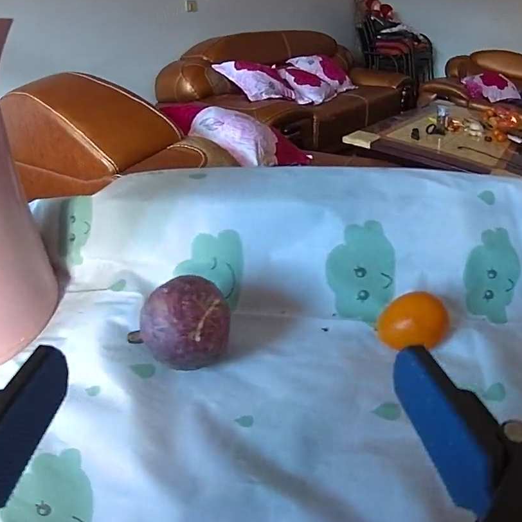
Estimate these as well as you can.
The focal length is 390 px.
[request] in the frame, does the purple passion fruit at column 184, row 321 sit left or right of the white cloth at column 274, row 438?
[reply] Left.
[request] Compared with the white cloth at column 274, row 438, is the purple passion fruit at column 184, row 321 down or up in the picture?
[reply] Up.
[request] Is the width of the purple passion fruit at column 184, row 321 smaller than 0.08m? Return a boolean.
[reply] True
